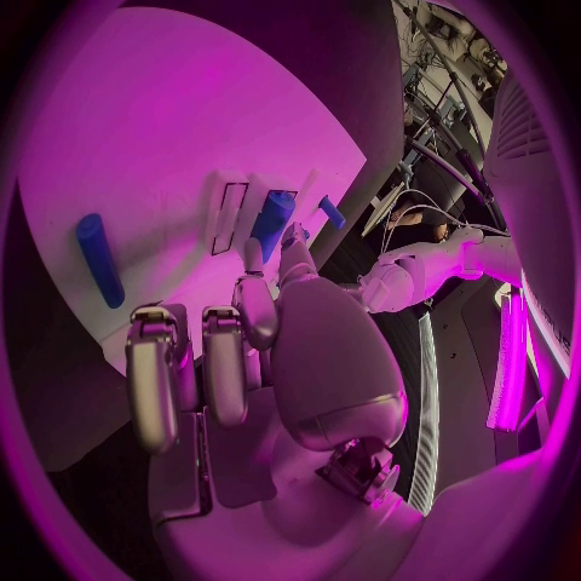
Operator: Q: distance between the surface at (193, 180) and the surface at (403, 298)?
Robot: Approximately 384 millimeters.
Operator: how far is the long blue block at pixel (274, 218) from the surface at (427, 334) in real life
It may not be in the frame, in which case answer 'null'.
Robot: Approximately 3524 millimeters.
